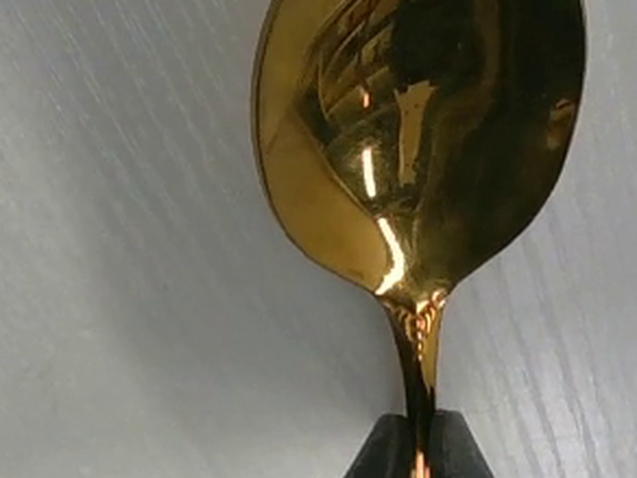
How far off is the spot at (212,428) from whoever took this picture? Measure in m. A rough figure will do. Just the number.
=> 0.15
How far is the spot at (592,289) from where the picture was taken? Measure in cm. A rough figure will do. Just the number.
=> 14
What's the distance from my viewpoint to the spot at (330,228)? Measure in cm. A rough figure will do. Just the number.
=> 12
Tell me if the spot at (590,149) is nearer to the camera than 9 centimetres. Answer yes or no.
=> no
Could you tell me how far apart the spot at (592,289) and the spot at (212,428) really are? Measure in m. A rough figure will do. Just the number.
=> 0.07
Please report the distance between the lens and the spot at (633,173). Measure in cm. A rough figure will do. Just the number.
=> 13
